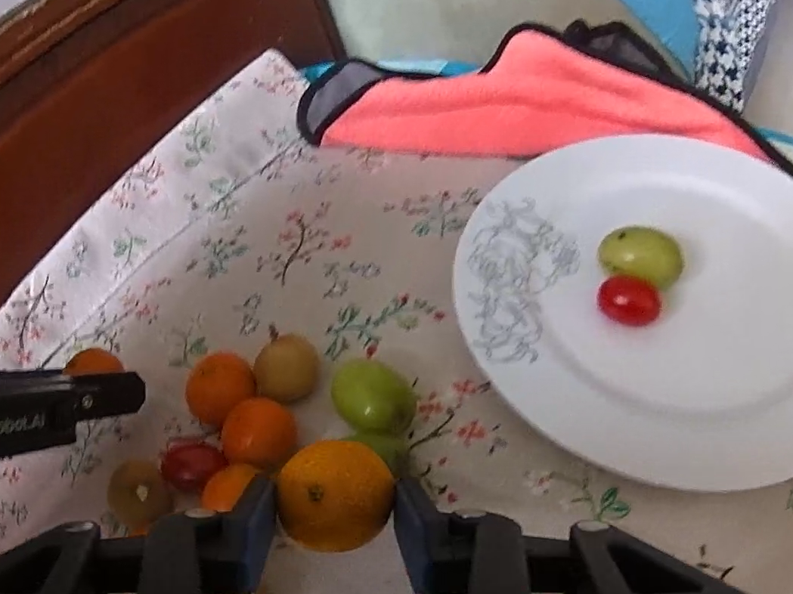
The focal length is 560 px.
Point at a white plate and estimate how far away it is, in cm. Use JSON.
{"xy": [757, 371], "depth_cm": 17.6}
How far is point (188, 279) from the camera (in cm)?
32.0
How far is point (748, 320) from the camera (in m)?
0.190
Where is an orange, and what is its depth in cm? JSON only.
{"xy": [337, 487], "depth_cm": 13.4}
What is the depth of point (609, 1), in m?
0.281
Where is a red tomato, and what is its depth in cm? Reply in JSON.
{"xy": [627, 300], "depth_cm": 19.9}
